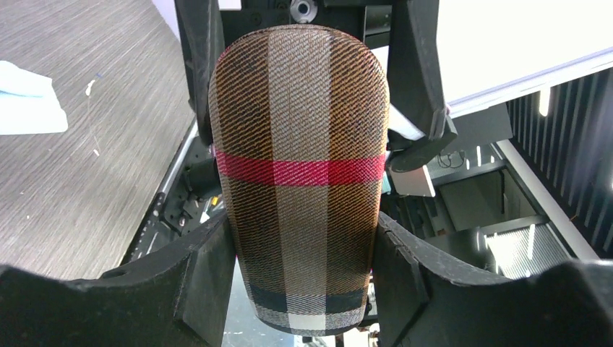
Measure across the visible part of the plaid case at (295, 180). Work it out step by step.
True span ~ 5.9 cm
Endpoints: (221, 180), (380, 180)
Span in the image = 380 - 221 = 159 px
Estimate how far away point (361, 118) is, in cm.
9.9
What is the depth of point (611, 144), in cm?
278.4
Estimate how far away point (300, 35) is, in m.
0.089
